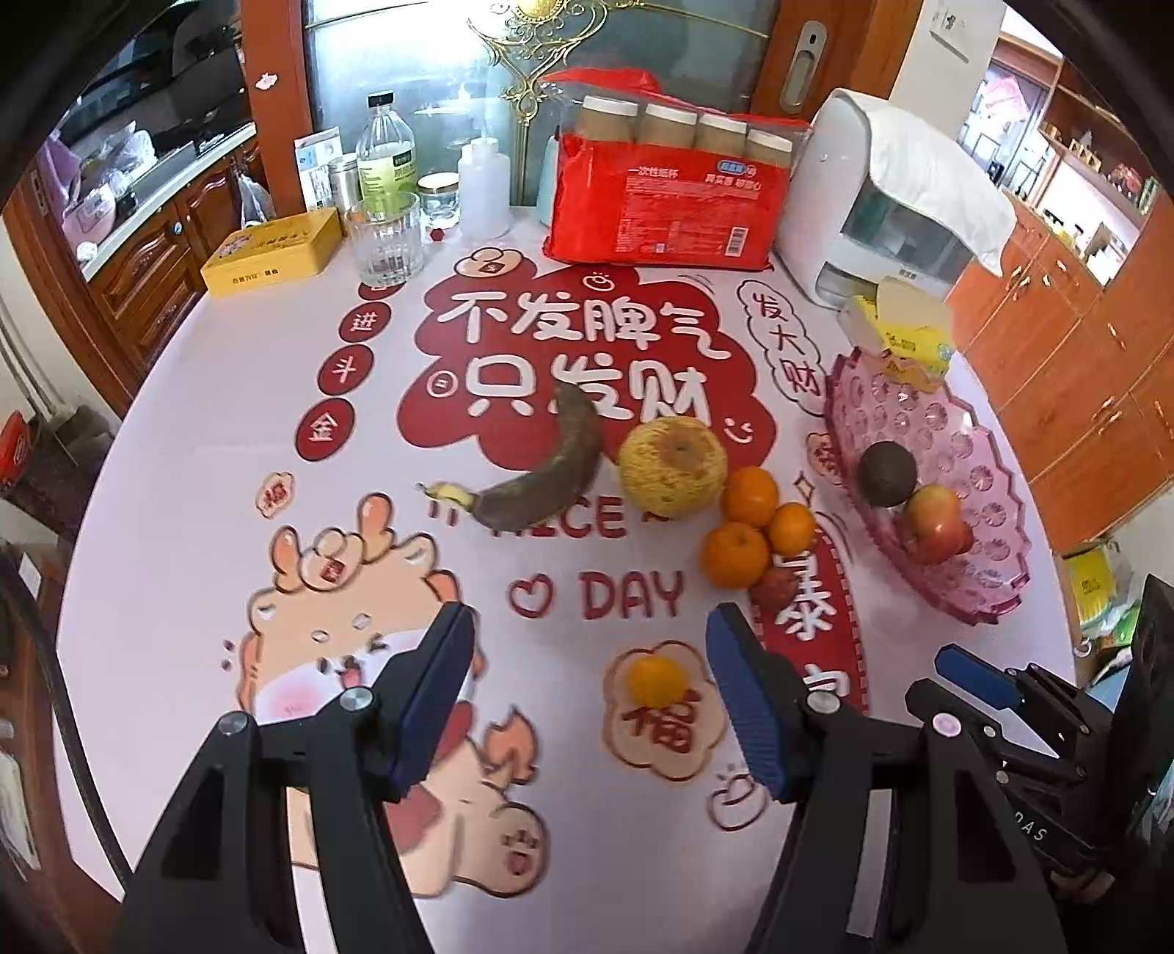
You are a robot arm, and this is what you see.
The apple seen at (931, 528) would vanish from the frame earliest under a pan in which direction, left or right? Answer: left
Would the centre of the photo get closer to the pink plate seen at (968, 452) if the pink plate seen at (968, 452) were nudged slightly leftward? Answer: yes
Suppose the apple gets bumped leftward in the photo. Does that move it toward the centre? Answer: yes
